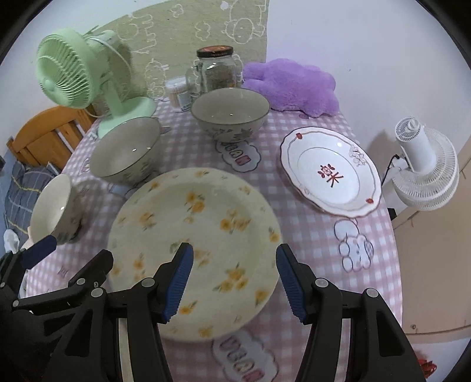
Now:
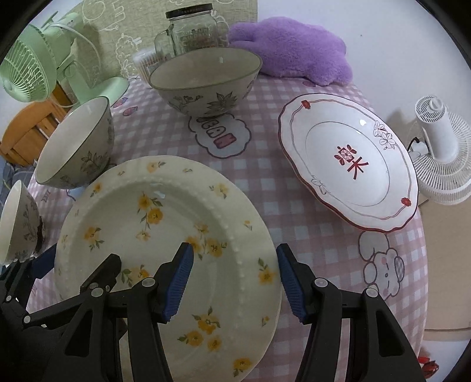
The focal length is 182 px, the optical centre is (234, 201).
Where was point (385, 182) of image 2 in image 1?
[356, 189]
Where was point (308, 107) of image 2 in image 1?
[301, 138]
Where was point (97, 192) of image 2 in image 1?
[154, 188]
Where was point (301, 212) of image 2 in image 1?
[294, 207]
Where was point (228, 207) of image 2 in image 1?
[251, 199]
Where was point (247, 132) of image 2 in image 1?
[258, 155]
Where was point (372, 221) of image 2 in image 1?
[340, 211]
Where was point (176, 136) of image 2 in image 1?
[207, 154]
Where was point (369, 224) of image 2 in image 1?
[338, 212]
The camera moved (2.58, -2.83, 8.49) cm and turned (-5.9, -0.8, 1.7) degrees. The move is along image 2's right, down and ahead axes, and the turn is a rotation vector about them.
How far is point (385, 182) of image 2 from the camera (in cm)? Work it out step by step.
Match in image 1: (356, 189)
Lens distortion: too large to triangulate
Depth by eye ≈ 15.3 cm
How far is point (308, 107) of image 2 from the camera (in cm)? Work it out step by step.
Match in image 1: (301, 138)
Lens distortion: too large to triangulate
Depth by eye ≈ 17.4 cm
